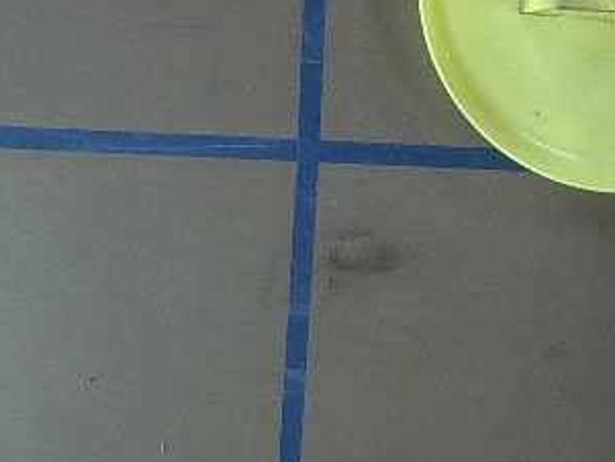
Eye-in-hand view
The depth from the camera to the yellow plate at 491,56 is 415mm.
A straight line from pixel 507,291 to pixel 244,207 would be 127mm long.
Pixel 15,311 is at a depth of 427mm.
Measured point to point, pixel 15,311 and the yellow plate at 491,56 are 242mm apart.
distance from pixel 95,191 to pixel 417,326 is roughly 159mm
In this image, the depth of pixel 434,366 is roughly 442mm.
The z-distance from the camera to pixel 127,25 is 407mm.
